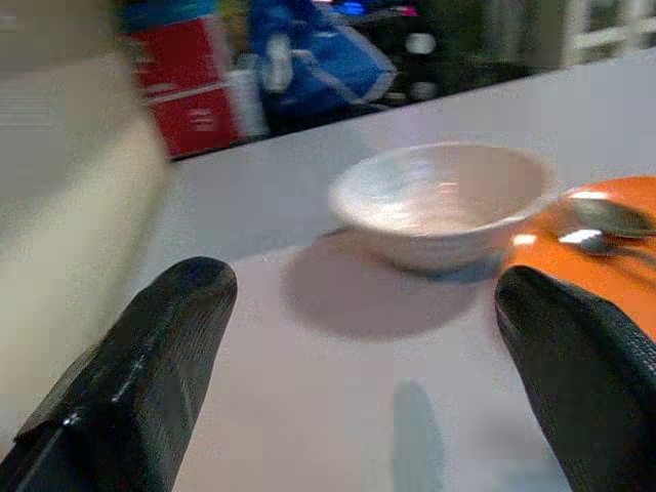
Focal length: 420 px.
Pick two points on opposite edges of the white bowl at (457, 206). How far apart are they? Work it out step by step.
Actual span ≈ 13.9 cm
Endpoints: (332, 206), (544, 206)
Apparent span = 544 - 332 = 212 px
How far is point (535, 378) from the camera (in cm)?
8.7
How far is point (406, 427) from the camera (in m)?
0.216
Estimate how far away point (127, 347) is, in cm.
6.2
